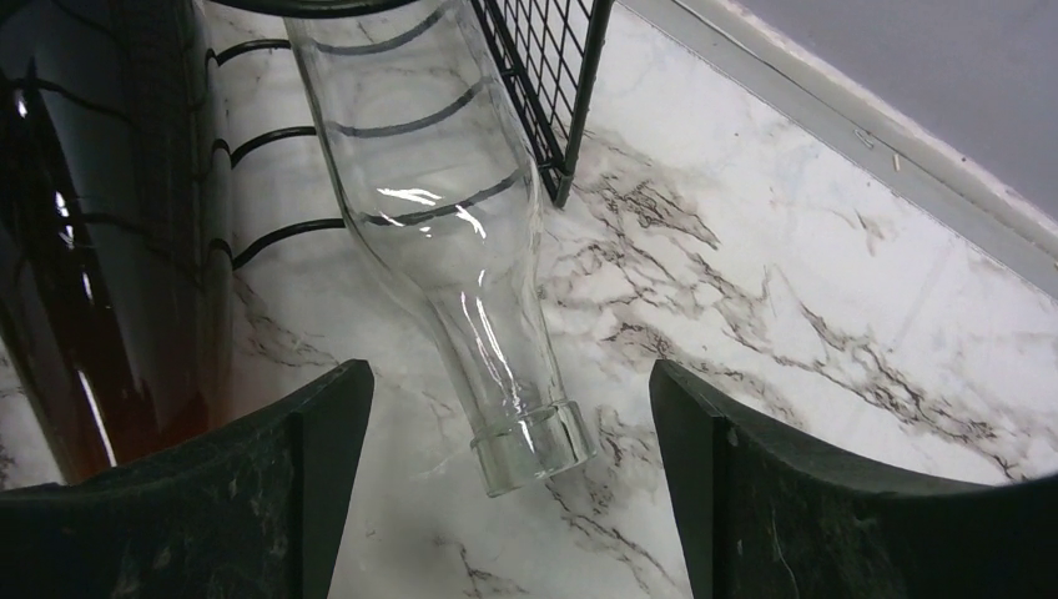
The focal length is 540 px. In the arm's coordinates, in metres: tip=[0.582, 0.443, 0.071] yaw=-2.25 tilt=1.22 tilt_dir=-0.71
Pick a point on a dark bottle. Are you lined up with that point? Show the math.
Dark bottle: pixel (115, 165)
Spot straight below the gripper: (506, 398)
Error right in the image ≈ -0.105 m
Error up in the image ≈ 0.049 m
Image right, in the arm's axes = (cos(yaw), sin(yaw)) = (cos(-2.25), sin(-2.25)) = (-0.628, -0.778)
Image up, in the arm's axes = (-sin(yaw), cos(yaw)) = (0.778, -0.628)
Move = error right · image right + error up · image up = -0.105 · (-0.628, -0.778) + 0.049 · (0.778, -0.628) = (0.104, 0.051) m
Goal = tip + move = (0.582, 0.443) + (0.104, 0.051) = (0.686, 0.494) m
Length of the move = √(0.104² + 0.051²) = 0.116 m
Lined up (within 0.02 m)? 0.116 ≥ 0.02, so no
